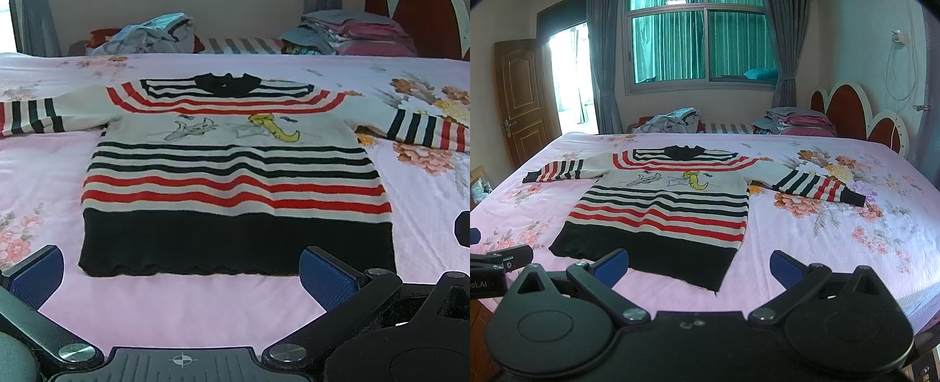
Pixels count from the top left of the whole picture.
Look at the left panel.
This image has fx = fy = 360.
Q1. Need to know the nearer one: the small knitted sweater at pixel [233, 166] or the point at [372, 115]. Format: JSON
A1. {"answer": "small knitted sweater at pixel [233, 166]"}

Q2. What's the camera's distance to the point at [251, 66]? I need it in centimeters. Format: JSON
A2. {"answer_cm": 91}

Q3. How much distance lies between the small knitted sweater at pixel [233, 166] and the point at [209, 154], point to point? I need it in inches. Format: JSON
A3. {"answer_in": 2}

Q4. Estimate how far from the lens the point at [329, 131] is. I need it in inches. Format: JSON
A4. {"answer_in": 26}

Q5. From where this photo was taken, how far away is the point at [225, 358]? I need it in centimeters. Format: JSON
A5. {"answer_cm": 6}

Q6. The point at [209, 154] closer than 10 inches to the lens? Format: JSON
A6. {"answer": false}

